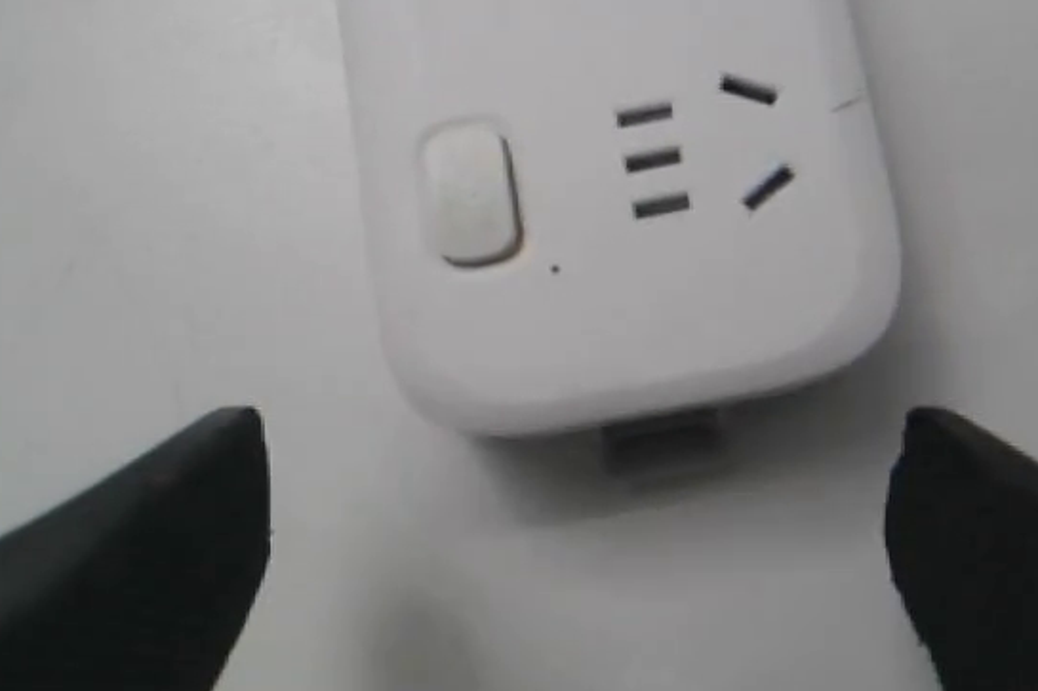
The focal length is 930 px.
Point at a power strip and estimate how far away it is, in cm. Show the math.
Location: (629, 210)
Endpoints: (358, 149), (862, 84)
Span in pixels = sqrt((862 - 358)^2 + (149 - 84)^2) = 508 px
Actual span: about 7.4 cm
Distance = focal length * actual span / span in pixels = 930 * 7.4 / 508 = 13.5 cm
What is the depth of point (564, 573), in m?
0.151
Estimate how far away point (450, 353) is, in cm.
13.1
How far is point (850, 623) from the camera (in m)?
0.147
